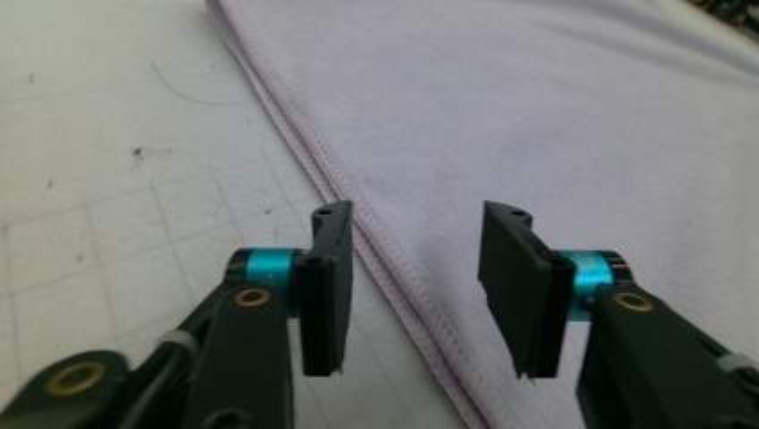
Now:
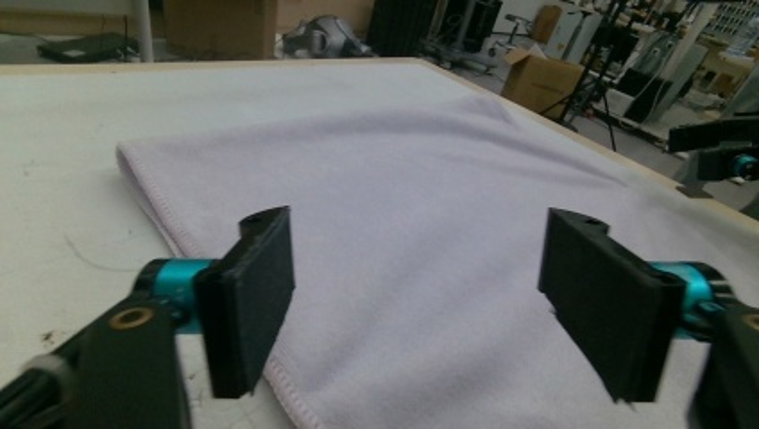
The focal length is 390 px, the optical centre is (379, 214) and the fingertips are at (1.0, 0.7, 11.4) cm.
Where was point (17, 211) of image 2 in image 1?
[108, 33]
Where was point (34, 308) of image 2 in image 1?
[125, 125]
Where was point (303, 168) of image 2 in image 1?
[399, 23]
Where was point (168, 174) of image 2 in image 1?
[257, 13]
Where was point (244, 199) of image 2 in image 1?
[334, 46]
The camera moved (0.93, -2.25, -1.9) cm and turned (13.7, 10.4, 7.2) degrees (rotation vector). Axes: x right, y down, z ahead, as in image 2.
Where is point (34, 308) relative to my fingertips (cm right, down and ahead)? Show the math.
Match in image 1: (125, 125)
Lens distortion: small
With the camera's turn undone = (125, 125) rotated by (-13.7, -10.4, -7.2) degrees = (10, 255)
Disparity in y = 255 − 308 = -53 px
Pixels from centre = 255 − 214 = 41 px
Depth = (focal length × move down − pixels from centre × move ahead) ÷ disparity = (390 × (-2.25) − 41 × (-1.9)) ÷ (-53) = (-877.5 − (-77.9)) ÷ (-53) = -799.6 ÷ (-53) = 15.1 cm
Right of the camera ≈ -13.5 cm
Down from the camera ≈ 3.7 cm
Offset = (right, down, depth) − fingertips = (-13.5, 3.7, 15.1) − (1.0, 0.7, 11.4) = (-14.5, 3.0, 3.7) cm
Is that point where the fingertips would close? no
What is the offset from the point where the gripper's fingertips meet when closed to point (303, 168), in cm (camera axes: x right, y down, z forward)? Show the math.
Match in image 1: (399, 23)
Lens distortion: small
With the camera's turn undone = (399, 23) rotated by (-13.7, -10.4, -7.2) degrees = (312, 130)
Disparity in y = 130 − 168 = -38 px
Pixels from centre = 130 − 214 = -84 px
Depth = (focal length × move down − pixels from centre × move ahead) ÷ disparity = (390 × (-2.25) − (-84) × (-1.9)) ÷ (-38) = (-877.5 − 159.6) ÷ (-38) = -1037.1 ÷ (-38) = 27.3 cm
Right of the camera = (x − centre x) × depth ÷ focal length = (303 − 379) × 27.3 ÷ 390 = -5.3 cm
Down from the camera = (y − centre y) × depth ÷ focal length = (168 − 214) × 27.3 ÷ 390 = -3.2 cm
Offset = (right, down, depth) − fingertips = (-5.3, -3.2, 27.3) − (1.0, 0.7, 11.4) = (-6.3, -3.9, 15.9) cm
Is that point where the fingertips would close? no
